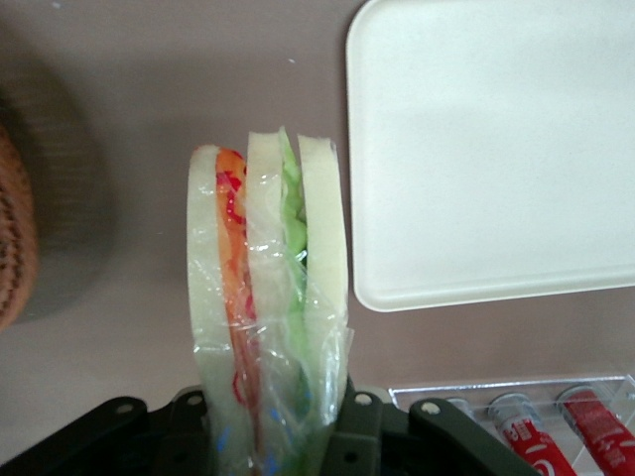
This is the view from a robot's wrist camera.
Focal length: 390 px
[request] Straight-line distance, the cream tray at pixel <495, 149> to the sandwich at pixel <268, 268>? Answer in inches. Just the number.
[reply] 10.4
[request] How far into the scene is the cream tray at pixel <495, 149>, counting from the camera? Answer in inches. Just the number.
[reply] 12.2
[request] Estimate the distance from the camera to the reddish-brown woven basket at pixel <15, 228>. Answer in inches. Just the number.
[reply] 9.9
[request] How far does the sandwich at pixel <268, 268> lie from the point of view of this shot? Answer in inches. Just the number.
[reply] 4.6
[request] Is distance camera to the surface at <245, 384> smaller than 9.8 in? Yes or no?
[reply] Yes.
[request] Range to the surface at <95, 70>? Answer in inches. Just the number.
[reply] 10.3
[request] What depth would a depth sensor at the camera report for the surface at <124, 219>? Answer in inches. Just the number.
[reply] 12.6
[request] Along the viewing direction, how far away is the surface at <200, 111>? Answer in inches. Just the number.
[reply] 11.1
